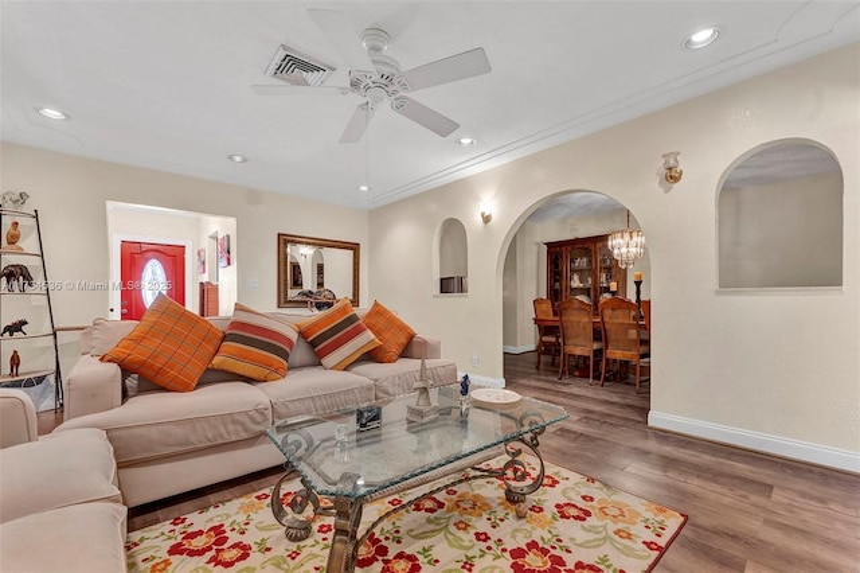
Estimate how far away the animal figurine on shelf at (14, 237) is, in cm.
329.7
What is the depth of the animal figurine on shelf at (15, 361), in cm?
334.2
